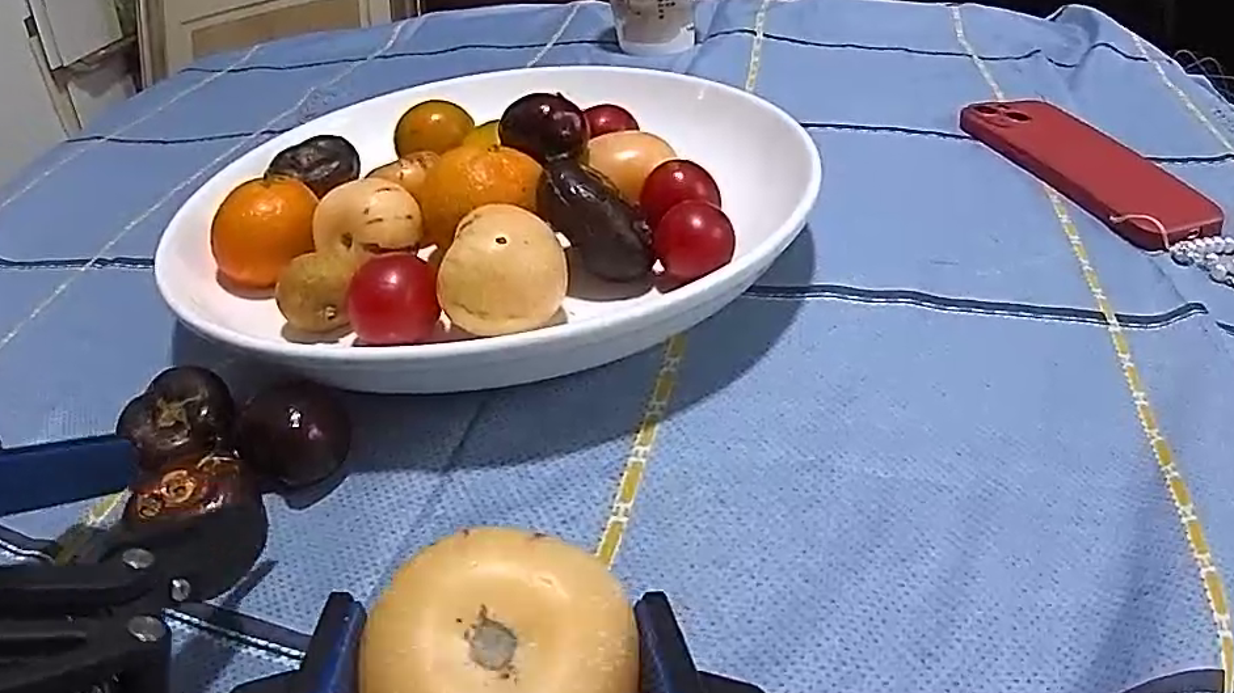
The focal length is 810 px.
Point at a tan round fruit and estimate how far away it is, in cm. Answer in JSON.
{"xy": [498, 655], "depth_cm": 10.3}
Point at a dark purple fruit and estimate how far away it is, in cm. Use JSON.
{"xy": [295, 425], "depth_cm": 22.0}
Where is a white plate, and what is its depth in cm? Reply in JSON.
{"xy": [761, 159], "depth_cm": 29.8}
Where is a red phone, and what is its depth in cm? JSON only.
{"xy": [1068, 153], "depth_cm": 30.7}
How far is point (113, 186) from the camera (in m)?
0.480
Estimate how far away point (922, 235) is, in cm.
28.3
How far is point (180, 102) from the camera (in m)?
0.608
